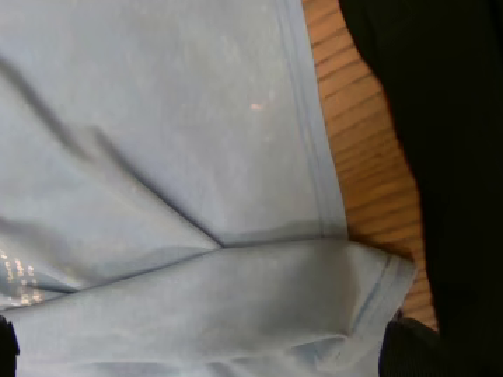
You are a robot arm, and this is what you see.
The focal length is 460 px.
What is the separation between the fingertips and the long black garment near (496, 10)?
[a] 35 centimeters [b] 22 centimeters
[b]
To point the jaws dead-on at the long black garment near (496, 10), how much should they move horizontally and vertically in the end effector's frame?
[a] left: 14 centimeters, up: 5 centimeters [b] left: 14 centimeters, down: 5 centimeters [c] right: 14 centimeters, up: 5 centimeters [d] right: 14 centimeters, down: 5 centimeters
[c]
